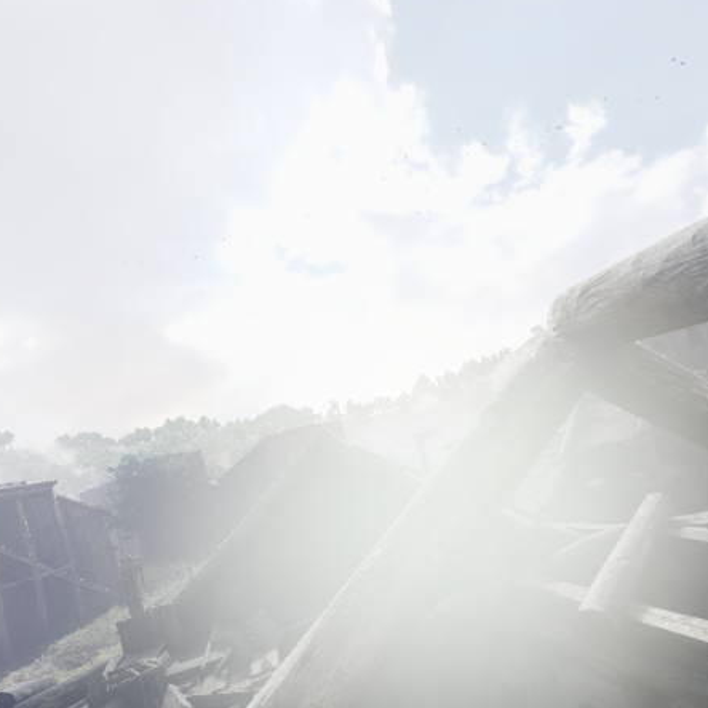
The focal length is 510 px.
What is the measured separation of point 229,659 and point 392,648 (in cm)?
672

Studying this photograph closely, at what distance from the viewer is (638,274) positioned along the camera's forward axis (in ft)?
7.78

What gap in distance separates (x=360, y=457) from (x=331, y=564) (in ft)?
8.47

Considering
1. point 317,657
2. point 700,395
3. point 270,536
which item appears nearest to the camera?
point 317,657

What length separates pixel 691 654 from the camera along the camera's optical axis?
444 cm

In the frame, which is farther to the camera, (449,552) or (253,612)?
(253,612)

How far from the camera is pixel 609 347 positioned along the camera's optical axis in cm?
291

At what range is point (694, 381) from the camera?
317cm

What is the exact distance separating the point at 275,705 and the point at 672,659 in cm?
467

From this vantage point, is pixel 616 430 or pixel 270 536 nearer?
pixel 270 536

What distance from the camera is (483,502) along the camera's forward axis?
2.59 metres

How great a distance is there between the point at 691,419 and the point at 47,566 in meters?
38.1

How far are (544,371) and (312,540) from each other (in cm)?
964

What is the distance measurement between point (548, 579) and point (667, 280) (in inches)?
253

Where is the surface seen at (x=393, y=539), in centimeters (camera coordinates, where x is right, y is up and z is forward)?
(22, -98, 259)

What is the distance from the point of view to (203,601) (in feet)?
34.8

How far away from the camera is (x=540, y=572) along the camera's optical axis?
25.1ft

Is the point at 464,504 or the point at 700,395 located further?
the point at 700,395

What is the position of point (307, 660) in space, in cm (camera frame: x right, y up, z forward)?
(-21, -147, 234)

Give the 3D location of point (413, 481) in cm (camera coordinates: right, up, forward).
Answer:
(117, -251, 961)

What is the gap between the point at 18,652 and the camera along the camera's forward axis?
1162 inches

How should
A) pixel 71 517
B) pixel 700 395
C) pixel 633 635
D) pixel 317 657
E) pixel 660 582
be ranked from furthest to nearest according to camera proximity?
pixel 71 517 > pixel 660 582 > pixel 633 635 > pixel 700 395 > pixel 317 657
